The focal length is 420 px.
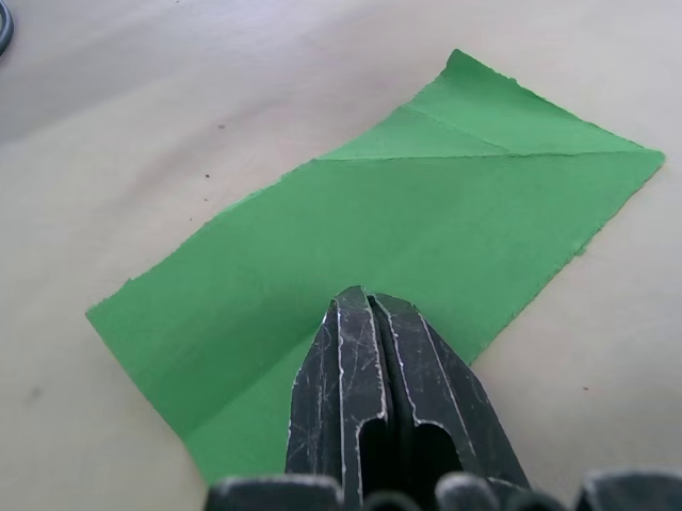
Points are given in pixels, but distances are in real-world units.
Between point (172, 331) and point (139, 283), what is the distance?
2.1 cm

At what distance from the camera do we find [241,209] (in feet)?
0.418

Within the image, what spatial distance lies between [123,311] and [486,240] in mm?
101

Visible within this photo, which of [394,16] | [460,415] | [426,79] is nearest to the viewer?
[460,415]

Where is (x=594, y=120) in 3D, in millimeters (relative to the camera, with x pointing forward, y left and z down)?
(138, -84, -44)

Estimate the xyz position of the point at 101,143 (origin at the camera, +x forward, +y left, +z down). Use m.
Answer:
(0.170, 0.098, -0.046)

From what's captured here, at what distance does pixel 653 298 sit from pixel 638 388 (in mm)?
24

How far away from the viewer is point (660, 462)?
0.272 feet

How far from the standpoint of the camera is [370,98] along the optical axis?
0.161 m

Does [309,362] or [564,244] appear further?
[564,244]

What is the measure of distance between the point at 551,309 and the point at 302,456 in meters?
0.076

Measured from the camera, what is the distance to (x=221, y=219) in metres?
0.126

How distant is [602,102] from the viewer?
0.142m

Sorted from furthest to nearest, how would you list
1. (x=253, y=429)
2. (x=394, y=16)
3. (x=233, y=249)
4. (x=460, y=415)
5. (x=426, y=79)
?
(x=394, y=16) → (x=426, y=79) → (x=233, y=249) → (x=253, y=429) → (x=460, y=415)

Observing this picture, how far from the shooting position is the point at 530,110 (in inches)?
5.55

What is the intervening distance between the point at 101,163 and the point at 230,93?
0.059 metres

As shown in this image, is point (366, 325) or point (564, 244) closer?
point (366, 325)

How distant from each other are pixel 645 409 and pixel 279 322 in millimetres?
84

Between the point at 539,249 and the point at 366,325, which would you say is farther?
the point at 539,249

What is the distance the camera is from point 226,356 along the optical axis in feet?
0.335

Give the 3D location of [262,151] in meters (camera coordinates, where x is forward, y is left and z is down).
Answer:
(0.153, 0.029, -0.037)

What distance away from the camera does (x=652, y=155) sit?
0.126m

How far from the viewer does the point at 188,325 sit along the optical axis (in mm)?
107
